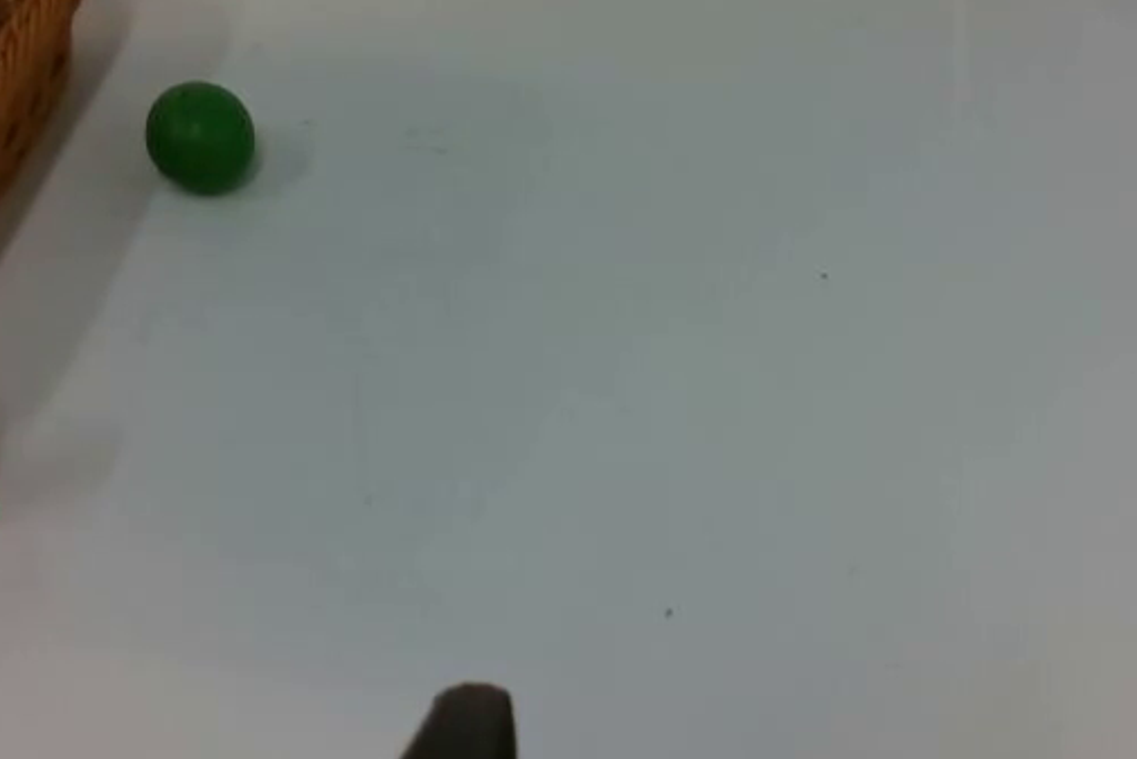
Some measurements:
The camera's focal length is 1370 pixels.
> Where in 3D space is the green ball, relative to the camera? Use the camera axes x right, y down, z forward and give the answer in cm.
(-15.1, -11.5, 55.5)
